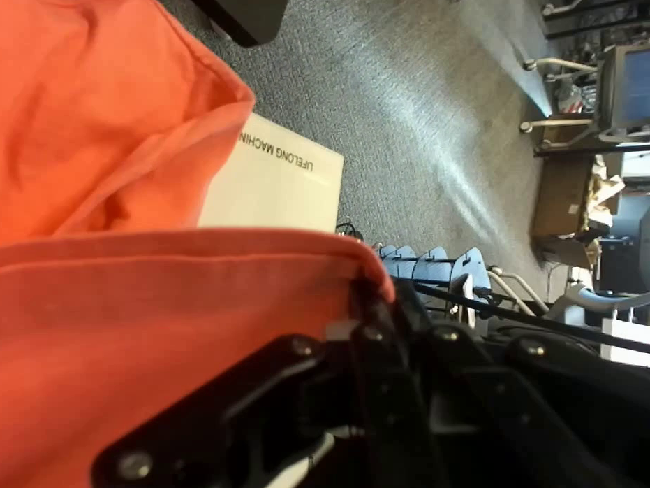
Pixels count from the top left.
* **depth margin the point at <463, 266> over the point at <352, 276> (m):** 1.21
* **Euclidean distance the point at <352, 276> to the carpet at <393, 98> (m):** 1.87
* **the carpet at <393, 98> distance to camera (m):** 1.93
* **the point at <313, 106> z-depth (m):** 1.54
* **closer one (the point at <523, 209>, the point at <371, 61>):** point at <371, 61>
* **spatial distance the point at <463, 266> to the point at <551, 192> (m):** 2.52
